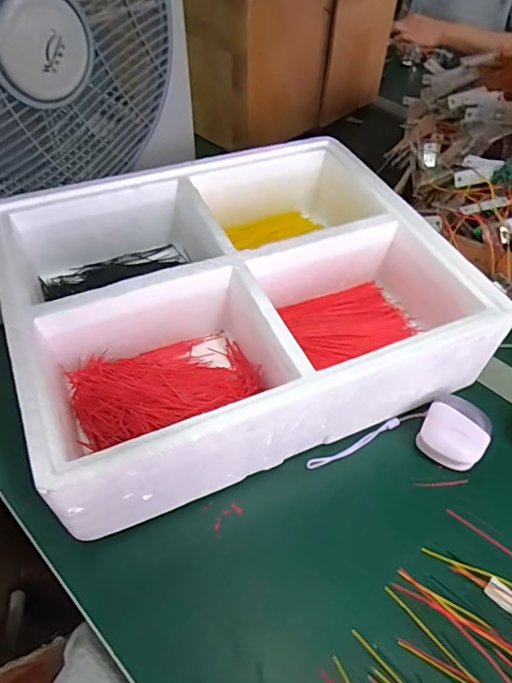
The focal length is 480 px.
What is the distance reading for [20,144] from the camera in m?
0.465

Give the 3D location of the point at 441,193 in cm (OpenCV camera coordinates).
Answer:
(22.2, -17.6, 57.8)

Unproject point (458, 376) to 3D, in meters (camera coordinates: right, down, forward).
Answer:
(0.188, 0.033, 0.448)

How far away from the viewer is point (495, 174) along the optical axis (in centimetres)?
52.2

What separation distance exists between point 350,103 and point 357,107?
1.02 inches

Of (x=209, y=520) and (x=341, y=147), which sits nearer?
(x=209, y=520)

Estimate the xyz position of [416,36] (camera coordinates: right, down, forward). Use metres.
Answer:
(0.347, -0.658, 1.049)

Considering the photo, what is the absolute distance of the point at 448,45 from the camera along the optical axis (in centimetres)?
104.9

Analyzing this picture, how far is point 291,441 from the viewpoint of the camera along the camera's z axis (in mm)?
388

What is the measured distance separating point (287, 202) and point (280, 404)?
0.339 metres

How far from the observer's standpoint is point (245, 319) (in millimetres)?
439

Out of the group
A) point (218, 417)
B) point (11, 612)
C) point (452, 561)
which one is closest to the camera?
point (218, 417)

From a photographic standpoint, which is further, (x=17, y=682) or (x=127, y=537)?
(x=17, y=682)

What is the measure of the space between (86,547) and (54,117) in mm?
392

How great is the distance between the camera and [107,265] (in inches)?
21.65

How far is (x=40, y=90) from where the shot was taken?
43.5cm

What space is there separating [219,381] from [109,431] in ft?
0.342

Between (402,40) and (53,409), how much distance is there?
1.097 meters

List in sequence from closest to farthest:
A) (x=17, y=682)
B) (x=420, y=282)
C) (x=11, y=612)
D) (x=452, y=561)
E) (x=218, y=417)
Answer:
1. (x=218, y=417)
2. (x=452, y=561)
3. (x=420, y=282)
4. (x=17, y=682)
5. (x=11, y=612)

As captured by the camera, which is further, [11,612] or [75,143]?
[11,612]

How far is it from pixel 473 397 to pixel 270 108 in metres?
0.518

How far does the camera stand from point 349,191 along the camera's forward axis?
560 millimetres

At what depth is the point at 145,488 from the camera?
33.6cm
